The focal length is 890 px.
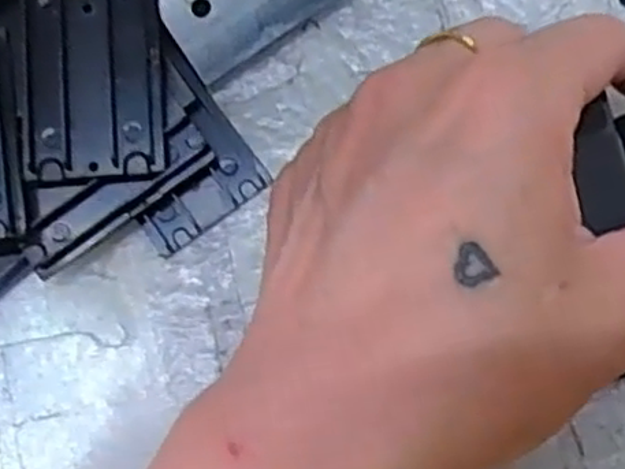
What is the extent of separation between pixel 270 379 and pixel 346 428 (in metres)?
0.018

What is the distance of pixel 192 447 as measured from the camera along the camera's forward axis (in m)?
0.163

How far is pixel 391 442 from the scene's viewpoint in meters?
0.153

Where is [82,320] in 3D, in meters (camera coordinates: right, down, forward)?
(-0.061, 0.023, 0.237)

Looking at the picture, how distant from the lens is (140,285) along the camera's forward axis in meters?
0.236

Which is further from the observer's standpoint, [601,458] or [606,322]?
[601,458]

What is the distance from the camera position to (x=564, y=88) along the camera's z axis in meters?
0.175

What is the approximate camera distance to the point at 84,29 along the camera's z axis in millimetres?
228

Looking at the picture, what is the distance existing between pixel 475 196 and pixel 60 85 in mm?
117

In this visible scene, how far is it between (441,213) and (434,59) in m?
0.037

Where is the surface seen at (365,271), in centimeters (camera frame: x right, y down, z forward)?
(1.0, 0.7, 16.3)

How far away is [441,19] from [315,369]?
126mm

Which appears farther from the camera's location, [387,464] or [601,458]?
[601,458]

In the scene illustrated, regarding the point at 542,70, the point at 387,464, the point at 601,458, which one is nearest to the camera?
the point at 387,464

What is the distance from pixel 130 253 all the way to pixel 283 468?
100 millimetres

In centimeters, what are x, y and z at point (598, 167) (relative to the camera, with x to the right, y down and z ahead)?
(6.9, -1.6, 21.8)

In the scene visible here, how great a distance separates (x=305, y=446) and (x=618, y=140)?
0.115m

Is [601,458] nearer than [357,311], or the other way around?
[357,311]

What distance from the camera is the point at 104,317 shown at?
0.776 ft

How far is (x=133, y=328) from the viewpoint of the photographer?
23.6cm

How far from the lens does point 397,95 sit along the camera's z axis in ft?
0.588

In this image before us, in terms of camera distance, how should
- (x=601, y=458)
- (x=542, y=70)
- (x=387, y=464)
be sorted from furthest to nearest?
1. (x=601, y=458)
2. (x=542, y=70)
3. (x=387, y=464)

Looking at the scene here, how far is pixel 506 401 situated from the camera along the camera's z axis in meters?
0.157
